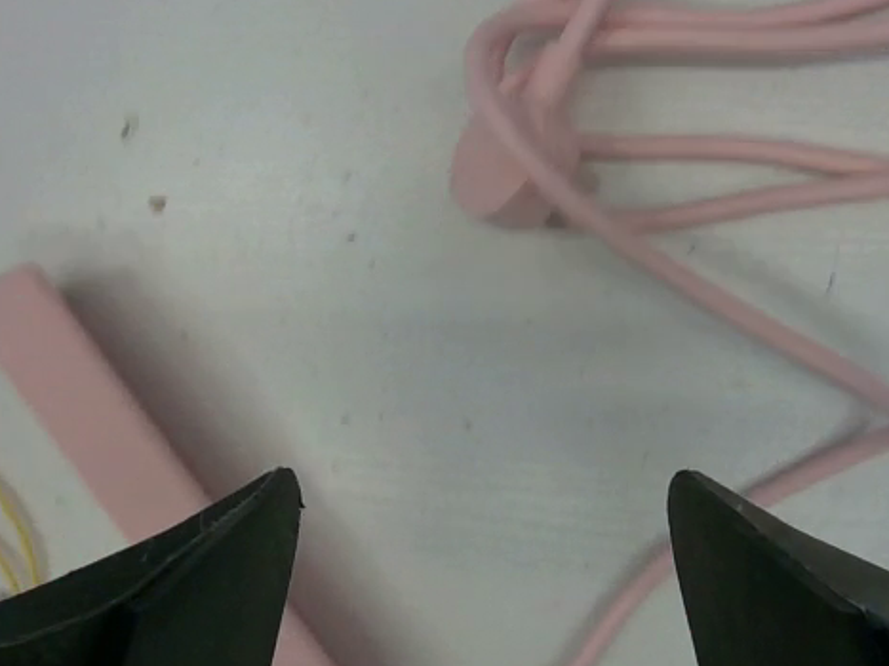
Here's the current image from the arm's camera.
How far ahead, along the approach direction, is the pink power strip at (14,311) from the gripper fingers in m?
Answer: 0.100 m ahead.
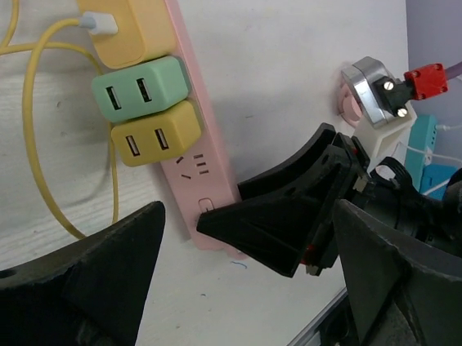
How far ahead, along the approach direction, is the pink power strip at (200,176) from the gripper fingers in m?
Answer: 0.063 m ahead.
